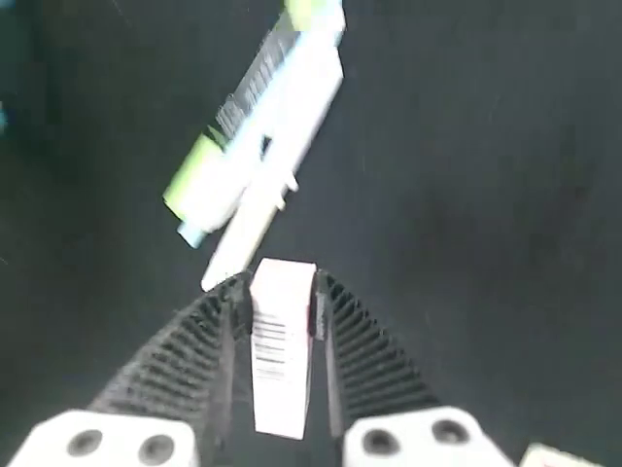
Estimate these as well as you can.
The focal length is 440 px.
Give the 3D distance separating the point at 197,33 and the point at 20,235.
143 millimeters
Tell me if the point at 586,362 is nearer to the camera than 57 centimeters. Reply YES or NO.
YES
